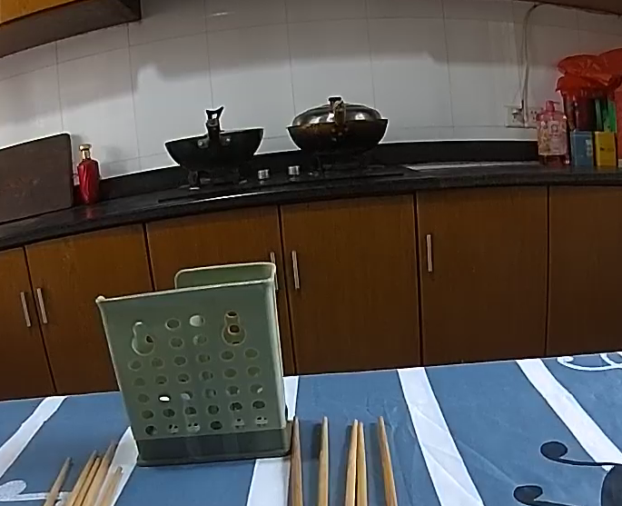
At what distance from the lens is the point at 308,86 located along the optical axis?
2053 millimetres

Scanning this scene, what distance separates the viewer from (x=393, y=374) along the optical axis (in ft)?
1.85

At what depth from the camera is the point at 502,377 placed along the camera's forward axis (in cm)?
53.5

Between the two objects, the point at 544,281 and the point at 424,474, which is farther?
the point at 544,281

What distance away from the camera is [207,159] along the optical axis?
5.640ft

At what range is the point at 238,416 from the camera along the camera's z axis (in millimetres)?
418

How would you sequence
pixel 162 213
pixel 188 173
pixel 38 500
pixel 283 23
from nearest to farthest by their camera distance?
pixel 38 500 < pixel 162 213 < pixel 188 173 < pixel 283 23

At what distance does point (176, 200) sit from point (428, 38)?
1.16 meters

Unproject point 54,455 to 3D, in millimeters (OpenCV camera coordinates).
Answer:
(-239, 174, 449)

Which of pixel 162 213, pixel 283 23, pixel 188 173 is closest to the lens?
pixel 162 213

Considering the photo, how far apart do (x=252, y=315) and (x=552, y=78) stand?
2124mm

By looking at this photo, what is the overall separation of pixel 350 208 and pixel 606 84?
3.801ft

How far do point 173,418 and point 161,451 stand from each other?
0.03 m

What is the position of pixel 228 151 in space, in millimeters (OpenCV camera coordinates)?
(-254, -321, 1706)

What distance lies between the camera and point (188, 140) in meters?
1.67

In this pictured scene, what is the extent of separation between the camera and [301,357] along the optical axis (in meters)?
1.62

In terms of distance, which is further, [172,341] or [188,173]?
[188,173]

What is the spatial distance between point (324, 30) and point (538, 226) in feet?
3.54

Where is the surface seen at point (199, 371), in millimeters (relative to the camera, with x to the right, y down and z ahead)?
(-85, 87, 409)

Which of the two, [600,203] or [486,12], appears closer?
[600,203]

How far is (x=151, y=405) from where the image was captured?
0.41 metres

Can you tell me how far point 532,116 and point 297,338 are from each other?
1.33 meters

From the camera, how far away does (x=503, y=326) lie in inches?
64.80
